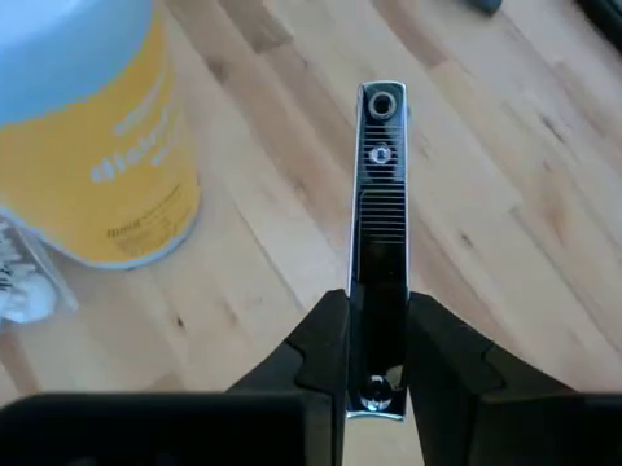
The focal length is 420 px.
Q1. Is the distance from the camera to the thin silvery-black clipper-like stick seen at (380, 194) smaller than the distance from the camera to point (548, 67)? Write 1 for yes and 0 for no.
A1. 1

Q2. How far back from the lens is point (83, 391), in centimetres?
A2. 27.5 cm

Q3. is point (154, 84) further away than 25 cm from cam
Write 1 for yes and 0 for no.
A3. 0

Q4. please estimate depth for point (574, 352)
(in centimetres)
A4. 33.1 cm

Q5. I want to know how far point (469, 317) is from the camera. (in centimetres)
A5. 32.7 cm

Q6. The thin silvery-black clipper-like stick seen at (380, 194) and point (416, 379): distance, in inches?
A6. 1.8 in

